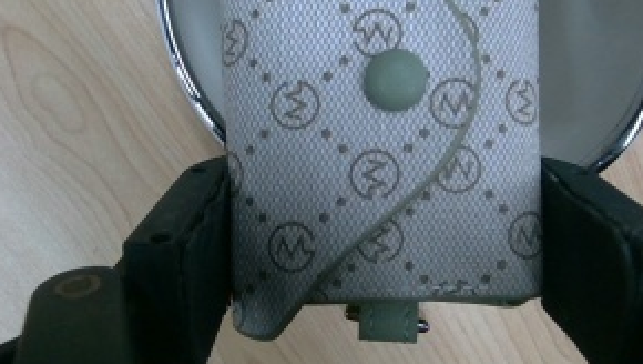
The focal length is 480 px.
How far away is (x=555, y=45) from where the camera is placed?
12.9 cm

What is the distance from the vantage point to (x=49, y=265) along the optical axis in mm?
196

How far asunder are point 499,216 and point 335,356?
0.16 meters

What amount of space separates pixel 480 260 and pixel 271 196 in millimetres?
38

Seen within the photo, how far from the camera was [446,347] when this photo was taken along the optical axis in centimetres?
23.4

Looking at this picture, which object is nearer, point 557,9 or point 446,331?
point 557,9

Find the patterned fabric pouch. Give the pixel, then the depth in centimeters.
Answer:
(375, 92), 8.0 centimeters

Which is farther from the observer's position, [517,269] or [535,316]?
[535,316]

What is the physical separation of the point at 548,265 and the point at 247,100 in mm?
61

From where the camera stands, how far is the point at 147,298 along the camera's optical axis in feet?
0.23

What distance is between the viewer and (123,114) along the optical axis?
7.44 inches

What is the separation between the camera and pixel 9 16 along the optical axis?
176mm

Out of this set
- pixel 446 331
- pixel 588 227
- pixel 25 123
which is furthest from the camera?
pixel 446 331

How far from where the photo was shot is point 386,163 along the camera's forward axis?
82 mm

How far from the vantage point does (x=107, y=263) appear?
200 millimetres

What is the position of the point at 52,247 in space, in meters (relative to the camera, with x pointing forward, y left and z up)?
(0.195, 0.106, -0.025)

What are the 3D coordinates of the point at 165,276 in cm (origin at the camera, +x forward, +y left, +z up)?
(6.8, 2.1, -1.3)

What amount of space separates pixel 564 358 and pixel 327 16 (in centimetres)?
23.9
